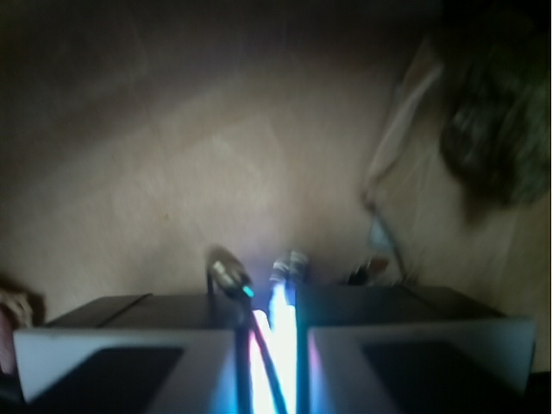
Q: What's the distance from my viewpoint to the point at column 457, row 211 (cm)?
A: roughly 7.3 centimetres
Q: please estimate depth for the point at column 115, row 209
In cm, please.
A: roughly 7.5 centimetres
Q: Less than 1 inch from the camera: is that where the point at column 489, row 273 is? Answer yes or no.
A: no
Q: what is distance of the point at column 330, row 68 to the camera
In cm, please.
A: roughly 7.8 centimetres
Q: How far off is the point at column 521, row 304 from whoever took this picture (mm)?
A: roughly 70 millimetres
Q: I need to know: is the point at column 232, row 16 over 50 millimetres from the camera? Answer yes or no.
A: yes
